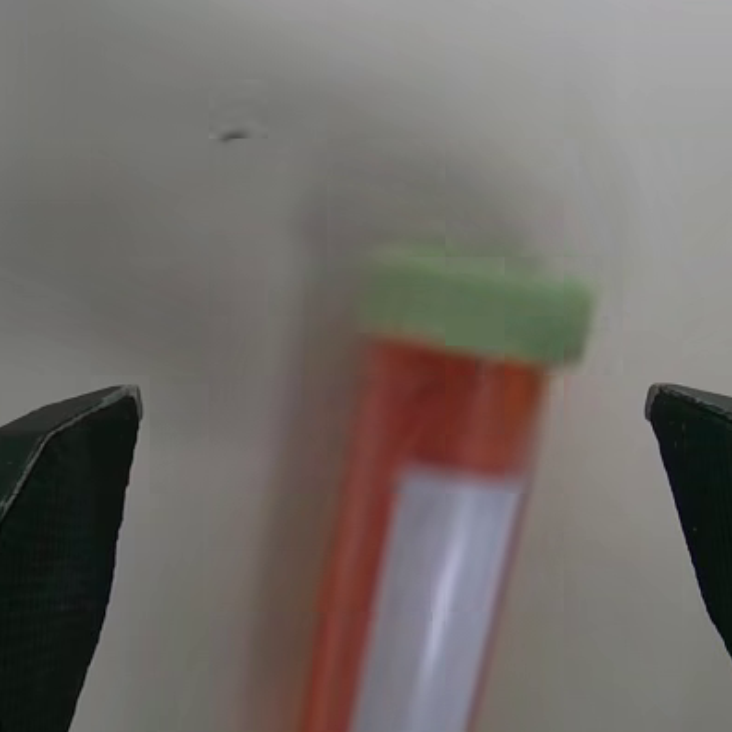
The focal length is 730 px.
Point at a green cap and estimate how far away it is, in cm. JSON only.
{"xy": [488, 307], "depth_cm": 10.5}
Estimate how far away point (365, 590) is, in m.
0.112
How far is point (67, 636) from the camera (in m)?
0.073
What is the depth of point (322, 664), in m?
0.117
